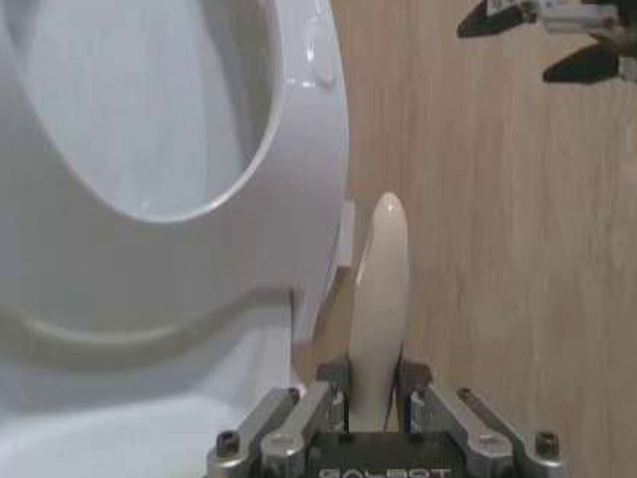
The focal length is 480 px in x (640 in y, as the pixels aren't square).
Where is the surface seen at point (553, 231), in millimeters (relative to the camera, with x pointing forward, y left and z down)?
(590, -304, -8)

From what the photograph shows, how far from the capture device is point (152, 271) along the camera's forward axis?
1.135 ft

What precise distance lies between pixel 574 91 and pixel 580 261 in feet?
0.54

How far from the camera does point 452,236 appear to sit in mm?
694

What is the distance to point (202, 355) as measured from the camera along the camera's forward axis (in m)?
0.41

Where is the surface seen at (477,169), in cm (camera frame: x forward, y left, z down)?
(67.2, -23.1, -7.6)

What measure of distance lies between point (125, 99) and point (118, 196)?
6.4cm

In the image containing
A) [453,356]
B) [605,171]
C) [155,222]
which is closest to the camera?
[155,222]

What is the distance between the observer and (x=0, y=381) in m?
0.31

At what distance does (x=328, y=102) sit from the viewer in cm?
43.0

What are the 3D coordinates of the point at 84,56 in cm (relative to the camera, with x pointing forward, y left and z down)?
(39.3, 18.7, -11.0)

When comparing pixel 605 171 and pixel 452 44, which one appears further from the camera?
pixel 452 44

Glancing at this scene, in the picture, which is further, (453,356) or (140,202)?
(453,356)

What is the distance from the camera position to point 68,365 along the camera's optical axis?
1.108ft

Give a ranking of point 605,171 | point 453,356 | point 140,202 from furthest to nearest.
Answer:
point 453,356
point 605,171
point 140,202

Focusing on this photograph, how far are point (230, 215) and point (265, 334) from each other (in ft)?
0.35

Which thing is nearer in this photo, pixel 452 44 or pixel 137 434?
pixel 137 434

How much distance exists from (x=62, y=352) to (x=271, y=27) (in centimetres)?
24.6

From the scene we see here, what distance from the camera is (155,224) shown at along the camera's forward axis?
0.33 meters

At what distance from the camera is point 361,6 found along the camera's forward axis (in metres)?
0.86

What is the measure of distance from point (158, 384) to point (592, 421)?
0.48 meters

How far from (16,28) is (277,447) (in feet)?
1.17

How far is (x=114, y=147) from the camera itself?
401mm
